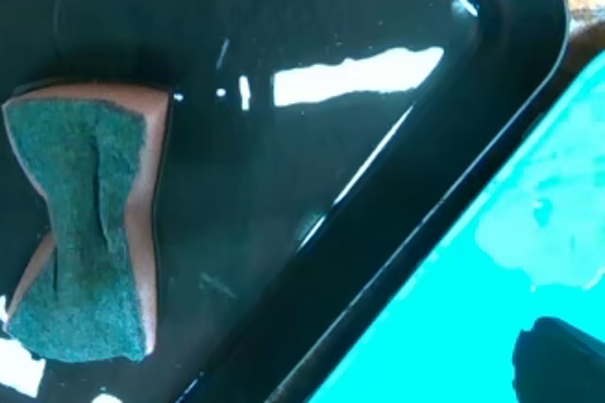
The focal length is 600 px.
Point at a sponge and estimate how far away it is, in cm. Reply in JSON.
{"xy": [86, 128], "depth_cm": 18.6}
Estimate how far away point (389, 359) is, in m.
0.24
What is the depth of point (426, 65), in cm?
22.2
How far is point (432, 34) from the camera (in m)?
0.22
